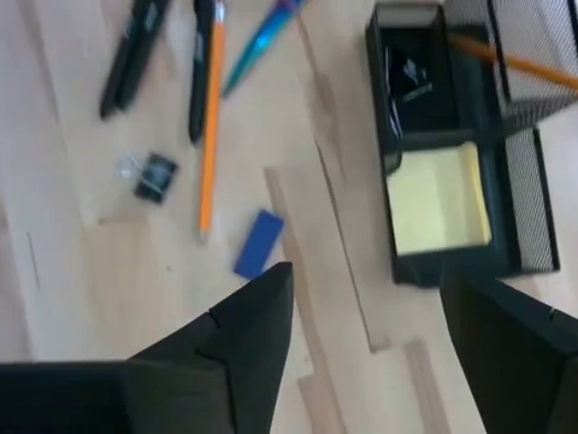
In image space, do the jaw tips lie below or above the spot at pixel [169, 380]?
above

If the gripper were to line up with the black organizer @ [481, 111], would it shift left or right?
right

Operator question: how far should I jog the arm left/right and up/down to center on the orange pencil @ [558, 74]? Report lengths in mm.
121 right, 54 up

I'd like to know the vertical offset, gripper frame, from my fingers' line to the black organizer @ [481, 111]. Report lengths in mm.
24 up

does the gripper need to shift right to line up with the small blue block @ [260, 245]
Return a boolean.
false

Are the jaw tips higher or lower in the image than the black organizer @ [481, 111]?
lower

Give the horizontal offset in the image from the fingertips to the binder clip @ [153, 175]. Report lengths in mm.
141 left

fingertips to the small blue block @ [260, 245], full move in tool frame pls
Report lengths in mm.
67 left, 62 down, 160 forward

